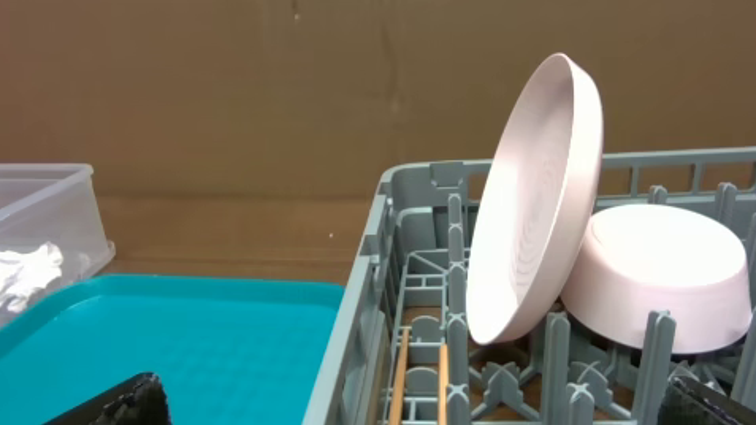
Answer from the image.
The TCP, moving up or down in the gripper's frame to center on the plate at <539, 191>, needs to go 61 millimetres down.
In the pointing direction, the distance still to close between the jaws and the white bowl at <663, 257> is 195 millimetres.
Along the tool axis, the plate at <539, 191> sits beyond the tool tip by 256 millimetres.
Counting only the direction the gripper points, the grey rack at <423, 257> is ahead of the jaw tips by 340 millimetres.
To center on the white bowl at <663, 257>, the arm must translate right.
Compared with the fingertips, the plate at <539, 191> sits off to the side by 86 millimetres right.
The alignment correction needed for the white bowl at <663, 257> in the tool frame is 149 millimetres right and 79 millimetres down.
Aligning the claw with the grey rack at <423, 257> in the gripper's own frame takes 10 millimetres right and 161 millimetres down.
